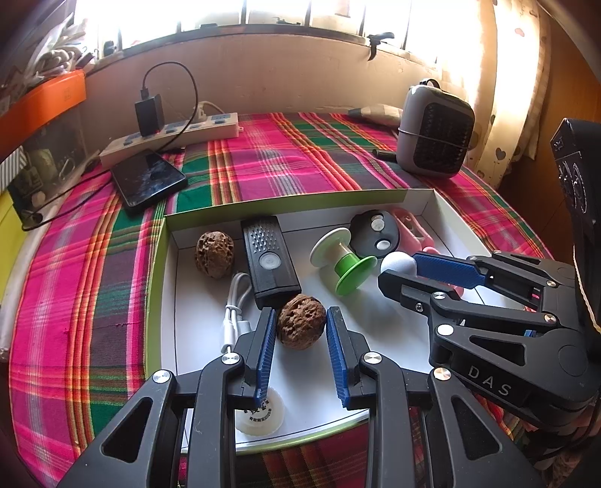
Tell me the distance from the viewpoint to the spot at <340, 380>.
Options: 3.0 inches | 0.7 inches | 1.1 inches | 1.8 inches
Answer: 3.0 inches
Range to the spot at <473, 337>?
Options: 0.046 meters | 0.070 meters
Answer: 0.070 meters
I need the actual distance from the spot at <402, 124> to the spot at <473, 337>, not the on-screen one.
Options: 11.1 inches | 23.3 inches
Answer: 11.1 inches
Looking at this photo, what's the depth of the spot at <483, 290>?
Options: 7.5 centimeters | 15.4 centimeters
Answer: 15.4 centimeters
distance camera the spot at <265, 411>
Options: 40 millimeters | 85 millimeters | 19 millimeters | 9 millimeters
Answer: 85 millimeters
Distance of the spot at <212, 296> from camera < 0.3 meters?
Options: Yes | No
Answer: Yes
